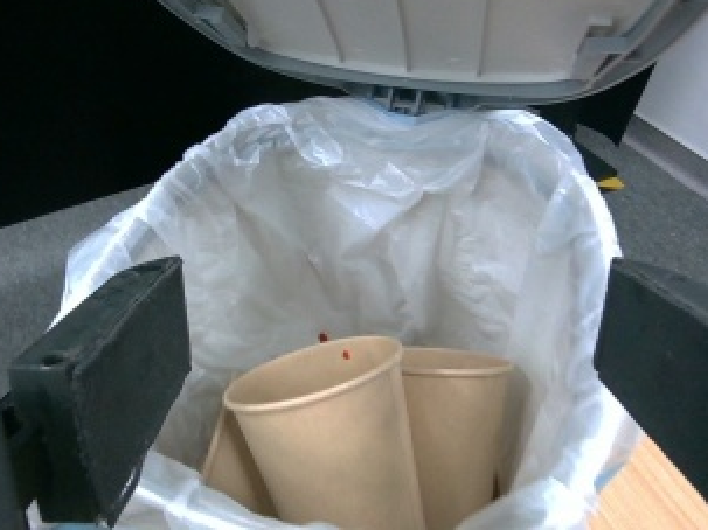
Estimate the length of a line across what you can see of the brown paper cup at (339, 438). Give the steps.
Physical span: about 6.0 cm
Opposite edges: (250, 450), (408, 430)
Span in pixels = sqrt((408 - 250)^2 + (450 - 430)^2) = 159 px
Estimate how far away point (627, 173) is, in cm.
153.4
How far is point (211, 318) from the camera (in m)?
0.268
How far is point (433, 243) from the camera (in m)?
0.291
